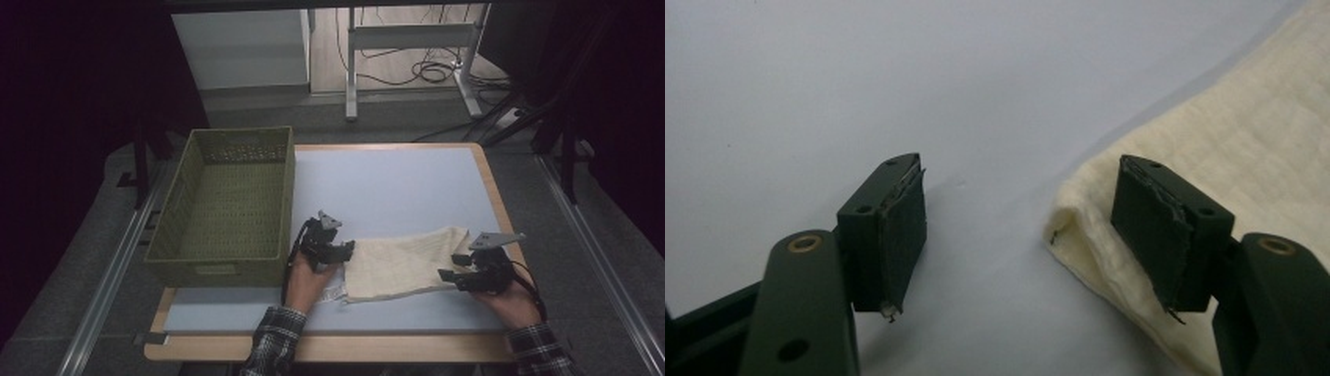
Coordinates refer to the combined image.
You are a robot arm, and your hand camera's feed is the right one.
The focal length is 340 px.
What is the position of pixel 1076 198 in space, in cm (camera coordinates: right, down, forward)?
(2.2, 0.3, 9.6)

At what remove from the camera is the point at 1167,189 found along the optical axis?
0.075 meters

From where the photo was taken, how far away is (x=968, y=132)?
123mm

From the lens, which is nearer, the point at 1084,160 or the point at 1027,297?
the point at 1027,297

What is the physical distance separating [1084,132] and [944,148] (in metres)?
0.051

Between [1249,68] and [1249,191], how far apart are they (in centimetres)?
7.2

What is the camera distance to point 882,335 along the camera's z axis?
0.091m

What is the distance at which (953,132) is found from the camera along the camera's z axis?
123 mm

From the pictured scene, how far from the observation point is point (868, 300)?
68 mm

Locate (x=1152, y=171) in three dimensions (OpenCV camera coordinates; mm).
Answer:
(37, -4, 82)

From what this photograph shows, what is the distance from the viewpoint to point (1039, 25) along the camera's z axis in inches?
5.94

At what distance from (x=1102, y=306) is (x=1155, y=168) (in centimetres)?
4.2

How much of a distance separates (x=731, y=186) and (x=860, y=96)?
5.2cm

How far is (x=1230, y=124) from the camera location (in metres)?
0.113

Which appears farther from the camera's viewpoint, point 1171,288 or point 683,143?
point 683,143

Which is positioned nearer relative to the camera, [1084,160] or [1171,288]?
[1171,288]

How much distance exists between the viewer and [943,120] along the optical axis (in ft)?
0.410

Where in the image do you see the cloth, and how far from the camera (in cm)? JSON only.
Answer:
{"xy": [1261, 132], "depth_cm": 11.3}
